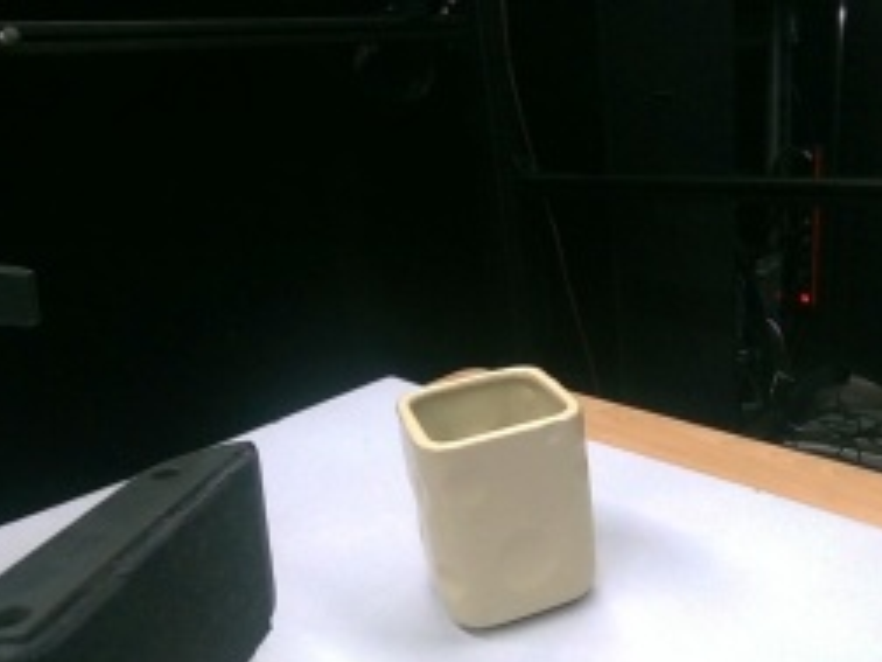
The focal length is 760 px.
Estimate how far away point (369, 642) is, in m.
0.386
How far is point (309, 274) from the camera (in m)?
1.437
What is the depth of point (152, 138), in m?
1.199
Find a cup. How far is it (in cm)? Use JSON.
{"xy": [498, 492], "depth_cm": 35.1}
